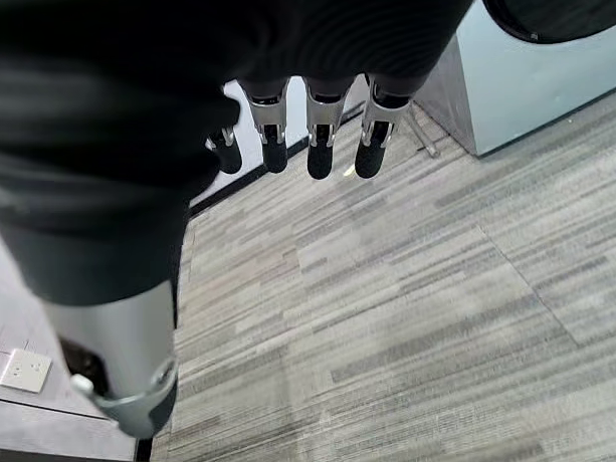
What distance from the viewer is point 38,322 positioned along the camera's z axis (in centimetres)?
72.3

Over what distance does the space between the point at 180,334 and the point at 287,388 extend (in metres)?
0.472

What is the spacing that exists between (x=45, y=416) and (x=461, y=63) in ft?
3.807

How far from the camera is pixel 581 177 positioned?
0.703 m

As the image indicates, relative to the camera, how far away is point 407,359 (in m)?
0.656

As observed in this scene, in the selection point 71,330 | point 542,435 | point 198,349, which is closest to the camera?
point 71,330

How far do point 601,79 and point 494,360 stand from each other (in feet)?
2.196

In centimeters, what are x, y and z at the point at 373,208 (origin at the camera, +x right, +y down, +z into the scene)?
(19.2, -6.6, 94.5)

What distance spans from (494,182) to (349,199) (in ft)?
1.286

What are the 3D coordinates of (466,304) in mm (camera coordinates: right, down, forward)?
(329, 154, 664)

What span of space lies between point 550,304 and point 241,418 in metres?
0.709

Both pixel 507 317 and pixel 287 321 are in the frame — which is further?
pixel 287 321

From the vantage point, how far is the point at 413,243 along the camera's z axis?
2.662ft

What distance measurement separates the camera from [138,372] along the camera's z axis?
70 mm

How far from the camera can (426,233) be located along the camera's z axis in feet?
2.655

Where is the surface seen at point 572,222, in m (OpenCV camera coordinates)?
(0.533, -0.016, 0.659)

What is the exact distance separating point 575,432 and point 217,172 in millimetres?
672

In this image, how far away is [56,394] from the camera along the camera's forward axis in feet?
2.244

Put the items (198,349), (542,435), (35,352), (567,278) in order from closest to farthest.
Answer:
(542,435), (567,278), (35,352), (198,349)

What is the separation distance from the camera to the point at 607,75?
72.5 cm

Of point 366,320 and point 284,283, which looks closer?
point 366,320

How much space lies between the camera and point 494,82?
70.2 cm

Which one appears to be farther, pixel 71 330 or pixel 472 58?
pixel 472 58
